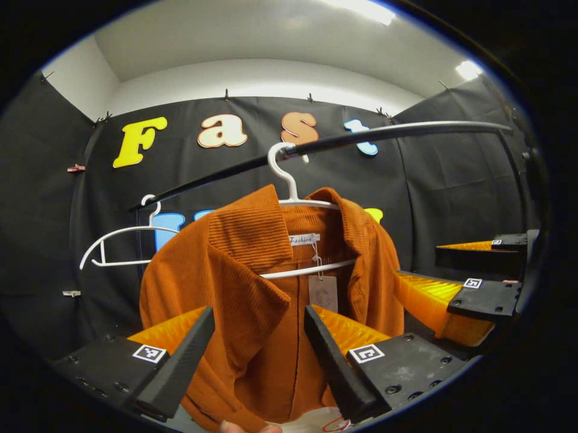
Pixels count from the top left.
In this image, is the surface at [227, 202] over 1.4 meters away from the camera?
Answer:
no
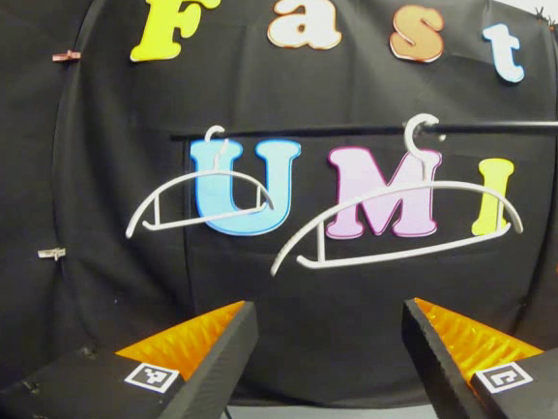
In this image, is the surface at [382, 152] over 0.5 meters away from the camera?
Answer:
yes
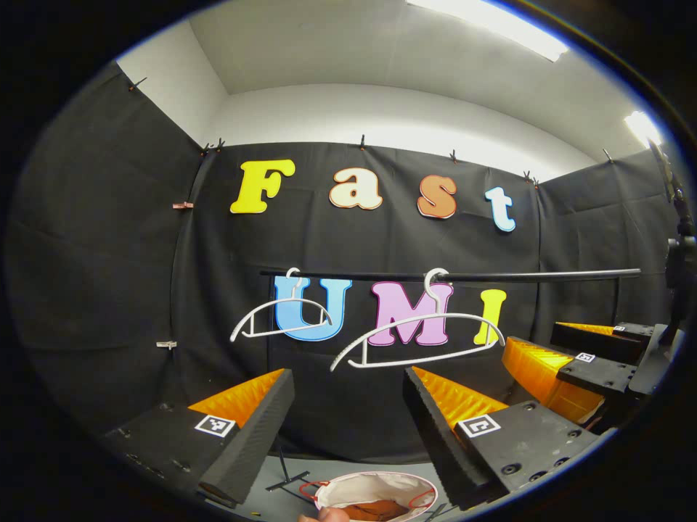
In this image, is the surface at [317, 183] over 2 meters away from the camera?
Answer:
no
